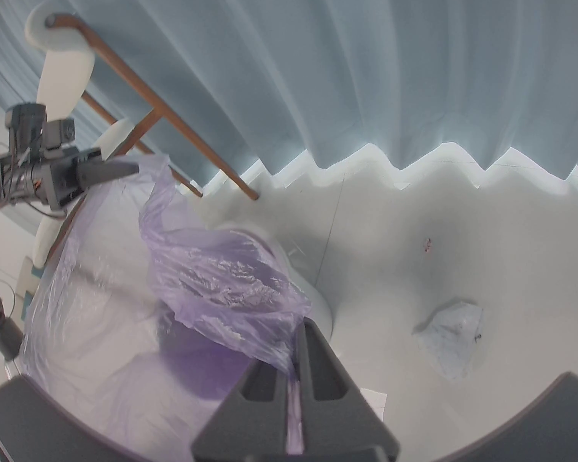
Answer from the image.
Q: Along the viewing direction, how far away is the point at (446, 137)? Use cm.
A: ~37.3 cm
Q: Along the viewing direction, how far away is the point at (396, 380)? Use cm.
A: ~26.5 cm
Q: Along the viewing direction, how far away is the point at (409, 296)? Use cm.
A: ~32.5 cm
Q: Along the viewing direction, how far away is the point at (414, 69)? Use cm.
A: ~23.4 cm
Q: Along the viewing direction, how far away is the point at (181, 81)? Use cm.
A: ~42.5 cm
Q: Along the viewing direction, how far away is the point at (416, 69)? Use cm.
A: ~23.5 cm
